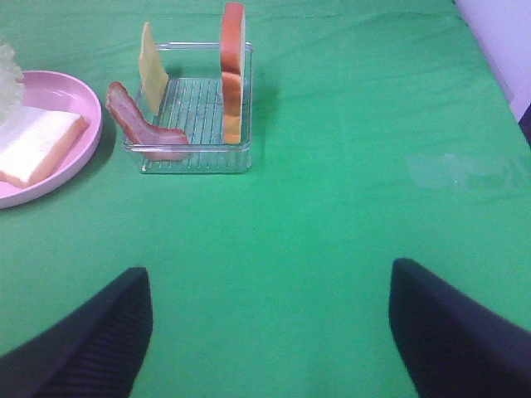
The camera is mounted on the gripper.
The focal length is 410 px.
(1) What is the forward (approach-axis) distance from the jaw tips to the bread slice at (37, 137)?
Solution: 352 millimetres forward.
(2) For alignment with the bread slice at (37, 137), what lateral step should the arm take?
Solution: Should be 243 millimetres to the left.
